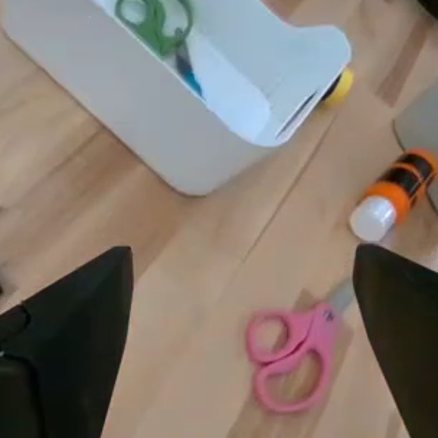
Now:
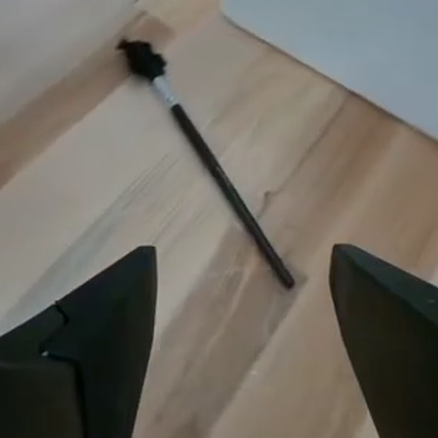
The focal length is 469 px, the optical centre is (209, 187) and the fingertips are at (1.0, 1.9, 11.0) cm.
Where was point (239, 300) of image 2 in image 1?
out of view
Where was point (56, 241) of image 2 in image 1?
out of view
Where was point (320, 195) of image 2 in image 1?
[50, 215]
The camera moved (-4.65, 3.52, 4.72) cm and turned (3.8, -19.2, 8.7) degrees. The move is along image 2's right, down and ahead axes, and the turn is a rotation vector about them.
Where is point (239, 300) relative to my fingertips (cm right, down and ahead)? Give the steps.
Same point in image 1: out of view, so can't triangulate
Estimated depth ≈ 18.9 cm
Right of the camera = (x - centre x) · depth / focal length = (239 - 209) · 18.9 / 469 = 1.2 cm
Down from the camera = (y - centre y) · depth / focal length = (300 - 187) · 18.9 / 469 = 4.6 cm
From the fingertips = (right, down, depth) - fingertips = (1.2, 4.6, 18.9) - (1.0, 1.9, 11.0) = (0.2, 2.7, 7.9) cm
Between the fingers? no
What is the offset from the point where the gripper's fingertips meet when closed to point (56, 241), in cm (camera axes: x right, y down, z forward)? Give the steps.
Same point in image 1: out of view, so can't triangulate
Estimated depth ≈ 19.6 cm
Right of the camera = (x - centre x) · depth / focal length = (56 - 209) · 19.6 / 469 = -6.4 cm
Down from the camera = (y - centre y) · depth / focal length = (241 - 187) · 19.6 / 469 = 2.3 cm
From the fingertips = (right, down, depth) - fingertips = (-6.4, 2.3, 19.6) - (1.0, 1.9, 11.0) = (-7.4, 0.4, 8.6) cm
Between the fingers? no
